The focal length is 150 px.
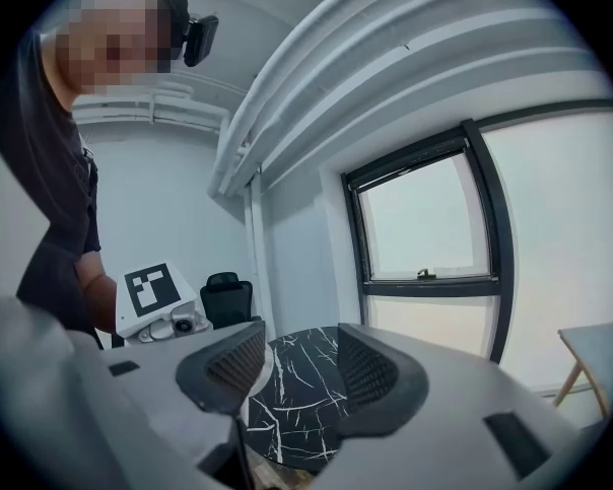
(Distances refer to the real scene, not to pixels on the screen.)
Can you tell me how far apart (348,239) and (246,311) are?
1.090 meters

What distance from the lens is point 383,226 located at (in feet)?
3.343

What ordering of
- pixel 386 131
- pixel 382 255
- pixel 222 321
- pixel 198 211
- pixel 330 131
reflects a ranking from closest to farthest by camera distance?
1. pixel 386 131
2. pixel 330 131
3. pixel 382 255
4. pixel 222 321
5. pixel 198 211

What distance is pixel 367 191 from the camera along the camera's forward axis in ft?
3.517

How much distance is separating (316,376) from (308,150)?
53.07 inches

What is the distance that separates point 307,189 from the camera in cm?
108.5

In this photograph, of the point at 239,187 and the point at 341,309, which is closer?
the point at 341,309

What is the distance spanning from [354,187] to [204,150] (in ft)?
5.688

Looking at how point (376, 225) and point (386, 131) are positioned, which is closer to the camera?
point (386, 131)

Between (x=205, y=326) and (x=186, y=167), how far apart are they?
6.231 ft

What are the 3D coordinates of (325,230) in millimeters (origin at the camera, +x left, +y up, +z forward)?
(-118, 89, 962)

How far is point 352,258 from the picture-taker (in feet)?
3.536

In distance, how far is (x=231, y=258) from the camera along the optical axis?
5.055ft

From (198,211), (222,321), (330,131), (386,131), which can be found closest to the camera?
(386,131)

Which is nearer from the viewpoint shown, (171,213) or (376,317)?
(376,317)

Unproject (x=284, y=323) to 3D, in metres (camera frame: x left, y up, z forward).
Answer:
(0.209, -0.757, 1.388)

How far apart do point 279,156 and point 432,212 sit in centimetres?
117.1

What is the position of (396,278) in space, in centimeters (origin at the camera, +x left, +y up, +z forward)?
(-61.9, -23.0, 96.5)

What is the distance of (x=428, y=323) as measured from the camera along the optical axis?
78.3 cm

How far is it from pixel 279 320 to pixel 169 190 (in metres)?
1.731

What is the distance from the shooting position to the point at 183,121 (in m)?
1.045

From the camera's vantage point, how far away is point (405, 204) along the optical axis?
888mm

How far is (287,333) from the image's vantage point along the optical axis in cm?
134.7
